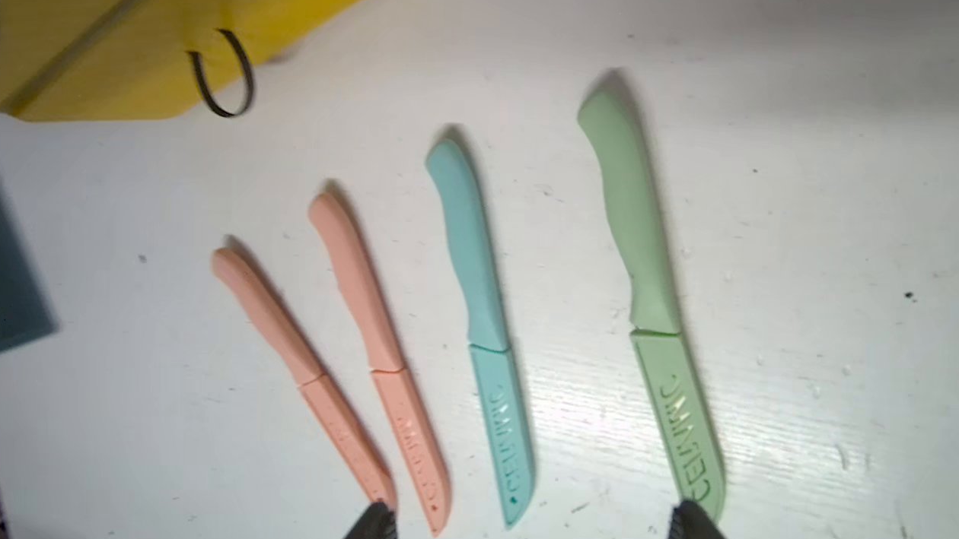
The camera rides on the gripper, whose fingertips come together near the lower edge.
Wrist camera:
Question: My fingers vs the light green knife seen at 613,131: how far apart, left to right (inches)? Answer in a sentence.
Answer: Measured sideways from the fingers, the position of the light green knife seen at 613,131 is 1.2 inches right.

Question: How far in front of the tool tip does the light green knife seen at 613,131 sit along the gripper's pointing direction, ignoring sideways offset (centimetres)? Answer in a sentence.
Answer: The remaining forward travel before the fingers are even with the light green knife seen at 613,131 is 12.3 centimetres.

